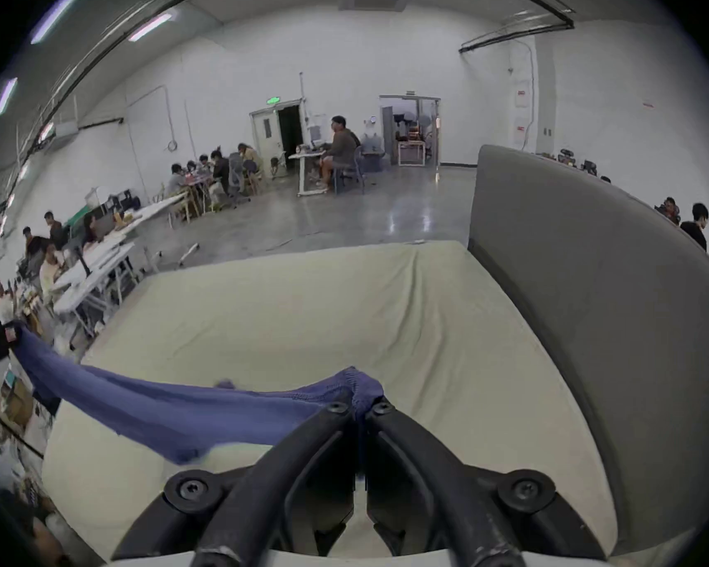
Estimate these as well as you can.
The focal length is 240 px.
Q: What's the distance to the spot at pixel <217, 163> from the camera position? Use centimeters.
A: The spot at pixel <217, 163> sits about 345.5 cm away.
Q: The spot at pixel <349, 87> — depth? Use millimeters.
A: Roughly 4734 mm from the viewpoint.
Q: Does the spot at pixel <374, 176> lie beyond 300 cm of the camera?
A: yes
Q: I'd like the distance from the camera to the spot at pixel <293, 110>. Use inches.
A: Looks like 199.0 in.
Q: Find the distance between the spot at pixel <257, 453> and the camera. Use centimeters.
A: Close to 39.5 cm.
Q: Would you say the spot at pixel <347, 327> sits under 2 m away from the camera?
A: yes
